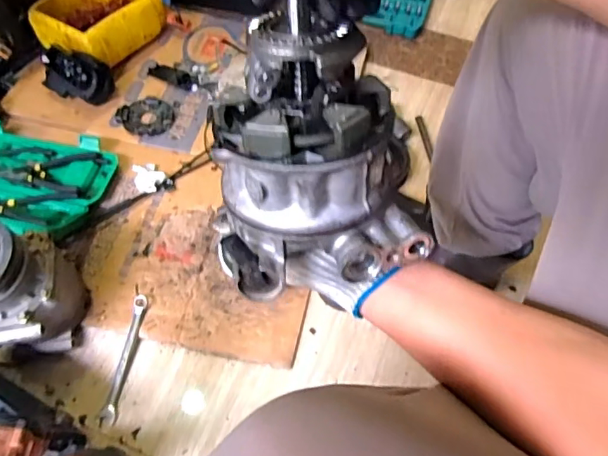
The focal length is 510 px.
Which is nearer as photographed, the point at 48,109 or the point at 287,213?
the point at 287,213

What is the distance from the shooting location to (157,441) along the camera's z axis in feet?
2.231

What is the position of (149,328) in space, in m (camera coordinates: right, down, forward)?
(-0.221, 0.144, 0.747)

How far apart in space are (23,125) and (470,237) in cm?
80.5

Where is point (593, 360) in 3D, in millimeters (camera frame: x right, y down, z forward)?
(163, 74, 279)

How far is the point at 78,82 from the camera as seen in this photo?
0.908m

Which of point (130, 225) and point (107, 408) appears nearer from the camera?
point (107, 408)

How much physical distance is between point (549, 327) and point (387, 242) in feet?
0.367

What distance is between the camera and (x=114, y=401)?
70.1cm

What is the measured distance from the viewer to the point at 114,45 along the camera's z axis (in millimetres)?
969

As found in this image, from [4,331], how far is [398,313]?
20.93 inches

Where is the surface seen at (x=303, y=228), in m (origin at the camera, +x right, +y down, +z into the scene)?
(0.000, 0.000, 0.303)

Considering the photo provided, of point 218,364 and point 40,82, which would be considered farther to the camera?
point 40,82

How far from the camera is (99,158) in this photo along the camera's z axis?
87.9cm

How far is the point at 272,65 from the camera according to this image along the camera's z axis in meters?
0.266

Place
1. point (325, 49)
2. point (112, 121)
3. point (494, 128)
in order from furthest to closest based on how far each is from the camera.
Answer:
point (112, 121) > point (494, 128) > point (325, 49)

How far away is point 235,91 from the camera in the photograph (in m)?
0.304

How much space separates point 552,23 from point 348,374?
51.6cm

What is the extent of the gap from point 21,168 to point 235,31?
513 mm

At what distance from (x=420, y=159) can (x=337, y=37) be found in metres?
0.688

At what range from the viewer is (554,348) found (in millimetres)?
289

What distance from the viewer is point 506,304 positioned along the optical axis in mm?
325

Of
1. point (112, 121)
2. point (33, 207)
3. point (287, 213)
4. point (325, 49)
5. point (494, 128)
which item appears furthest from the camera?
point (112, 121)
